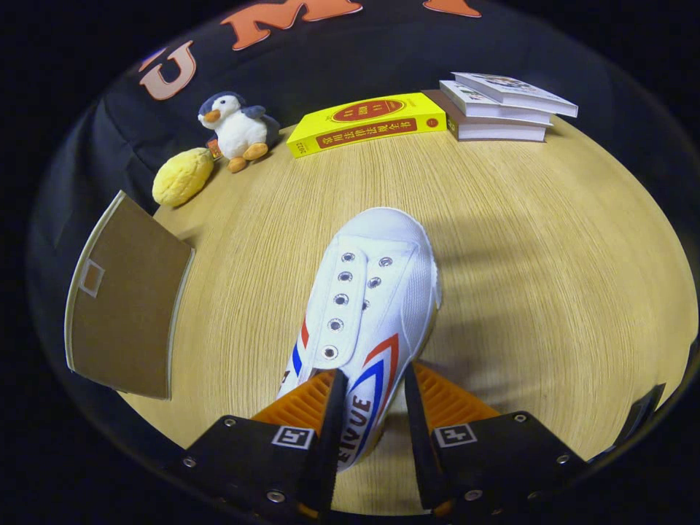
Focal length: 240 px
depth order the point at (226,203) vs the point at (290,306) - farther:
point at (226,203)
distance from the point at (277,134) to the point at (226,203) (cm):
22.7
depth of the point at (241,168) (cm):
42.5
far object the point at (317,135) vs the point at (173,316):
point at (317,135)
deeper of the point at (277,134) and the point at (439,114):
point at (277,134)
